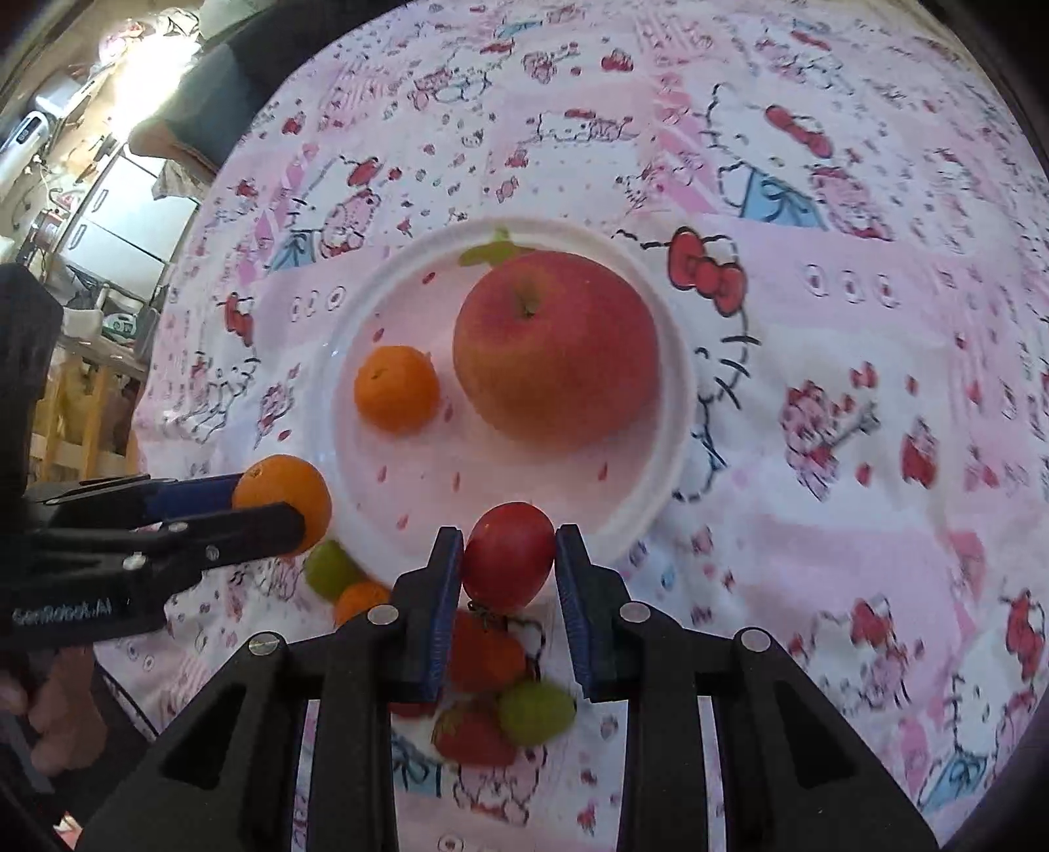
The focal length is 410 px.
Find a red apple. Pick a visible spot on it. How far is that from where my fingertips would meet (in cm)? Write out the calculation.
Where the fingertips would meet: pixel (511, 547), depth ≈ 12.9 cm
Red apple: pixel (555, 350), depth ≈ 12.6 cm
Ahead = object depth − fingertip depth = 12.6 − 12.9 = -0.3 cm
Right of the fingertips ≈ 1.4 cm
Down from the fingertips ≈ -6.4 cm
Distance = √(ahead² + right² + down²) = √((-0.3)² + 1.4² + (-6.4)²) = 6.6 cm
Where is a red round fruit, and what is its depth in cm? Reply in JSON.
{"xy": [508, 560], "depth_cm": 11.5}
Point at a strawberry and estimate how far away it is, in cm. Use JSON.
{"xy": [467, 735], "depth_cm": 13.3}
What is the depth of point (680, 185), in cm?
16.9
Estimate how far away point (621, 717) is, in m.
0.14
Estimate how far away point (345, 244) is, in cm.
23.4
